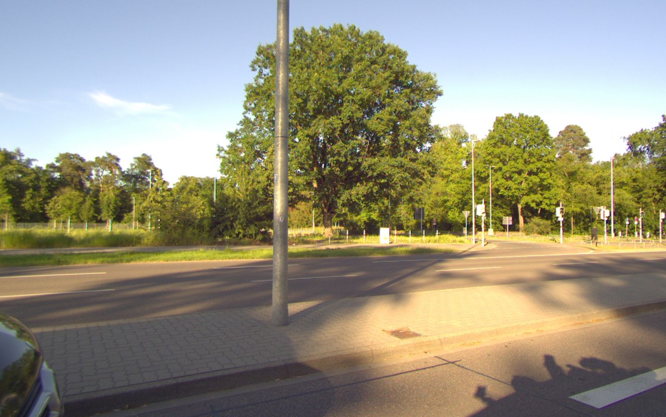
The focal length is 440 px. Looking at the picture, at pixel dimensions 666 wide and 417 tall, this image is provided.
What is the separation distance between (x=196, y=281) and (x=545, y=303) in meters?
6.83

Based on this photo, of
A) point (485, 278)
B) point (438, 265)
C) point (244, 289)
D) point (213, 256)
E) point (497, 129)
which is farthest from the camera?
point (497, 129)

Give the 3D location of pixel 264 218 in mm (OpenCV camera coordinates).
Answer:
(-4267, 614, 26616)

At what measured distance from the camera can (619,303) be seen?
7.38 m

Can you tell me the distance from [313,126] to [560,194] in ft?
202

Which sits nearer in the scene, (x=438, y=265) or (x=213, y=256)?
(x=438, y=265)

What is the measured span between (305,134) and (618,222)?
65344 mm

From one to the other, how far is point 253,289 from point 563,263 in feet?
38.7

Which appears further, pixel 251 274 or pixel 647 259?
pixel 647 259

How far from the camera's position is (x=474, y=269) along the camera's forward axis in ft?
42.0

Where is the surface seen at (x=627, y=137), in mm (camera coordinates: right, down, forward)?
(53541, -12355, 80534)

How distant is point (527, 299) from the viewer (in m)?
7.31

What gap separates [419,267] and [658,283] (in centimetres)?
571

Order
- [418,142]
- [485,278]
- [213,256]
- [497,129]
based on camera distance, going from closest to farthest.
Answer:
1. [485,278]
2. [213,256]
3. [418,142]
4. [497,129]

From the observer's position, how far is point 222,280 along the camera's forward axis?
9.89 meters

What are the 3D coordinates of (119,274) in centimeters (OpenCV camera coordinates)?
(-532, 158, 1069)

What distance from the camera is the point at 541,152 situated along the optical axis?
3124 inches

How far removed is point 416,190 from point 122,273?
32119mm

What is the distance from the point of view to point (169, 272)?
11.1 m

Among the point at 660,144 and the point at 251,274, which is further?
the point at 660,144

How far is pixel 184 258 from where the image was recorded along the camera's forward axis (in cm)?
1589

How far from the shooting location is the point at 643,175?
72161mm

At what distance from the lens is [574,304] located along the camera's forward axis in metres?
7.13
